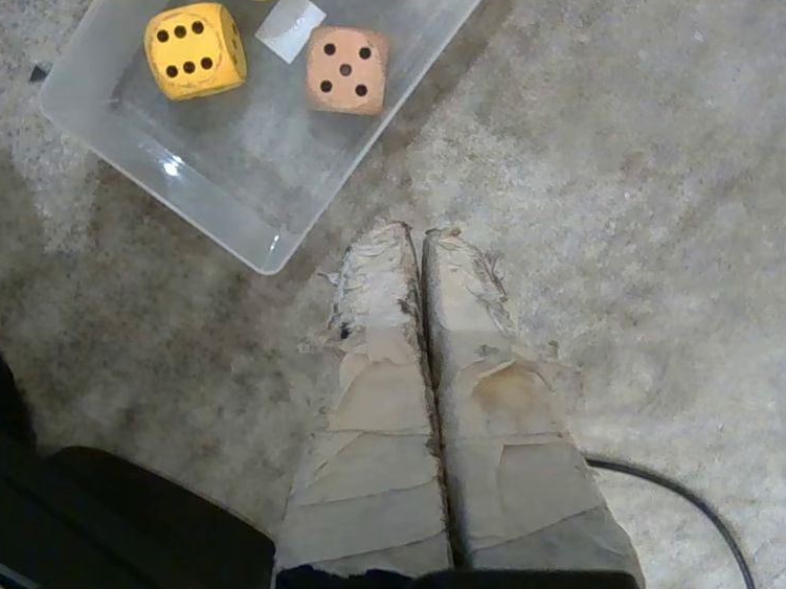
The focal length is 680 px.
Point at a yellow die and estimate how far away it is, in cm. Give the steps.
Position in the image: (195, 48)
Endpoints: (183, 8), (207, 95)
Span in pixels = √((207 - 183)² + (95 - 8)²) = 90 px
Actual span ≈ 5.3 cm
Depth = focal length × actual span / span in pixels = 680 × 5.3 / 90 = 40.0 cm
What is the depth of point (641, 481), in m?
0.520
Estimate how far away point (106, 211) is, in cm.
49.4
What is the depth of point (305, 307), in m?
0.502
